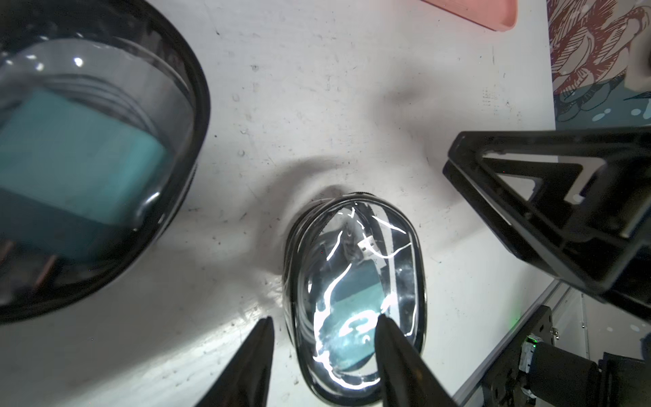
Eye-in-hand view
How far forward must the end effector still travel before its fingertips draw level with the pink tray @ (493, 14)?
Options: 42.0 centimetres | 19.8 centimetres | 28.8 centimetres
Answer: 28.8 centimetres
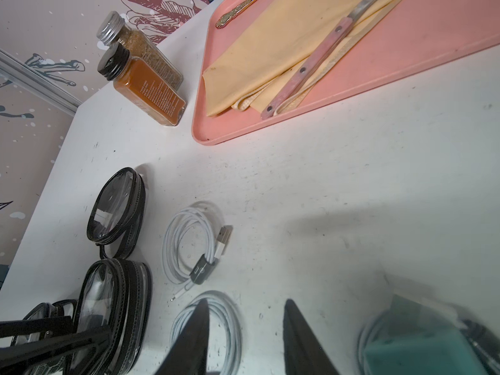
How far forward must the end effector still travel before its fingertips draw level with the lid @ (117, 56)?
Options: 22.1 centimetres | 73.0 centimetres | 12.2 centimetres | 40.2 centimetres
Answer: 22.1 centimetres
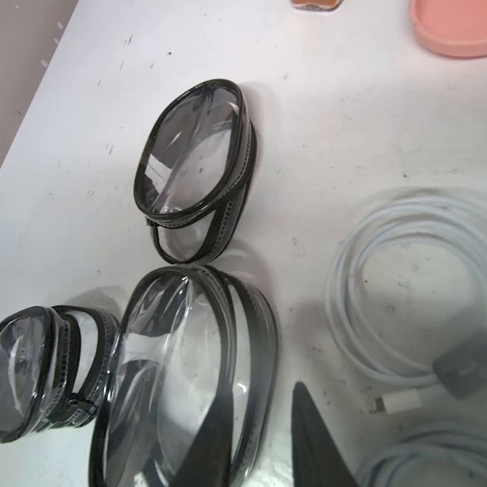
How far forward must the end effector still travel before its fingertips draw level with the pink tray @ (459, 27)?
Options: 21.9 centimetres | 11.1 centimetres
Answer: 11.1 centimetres
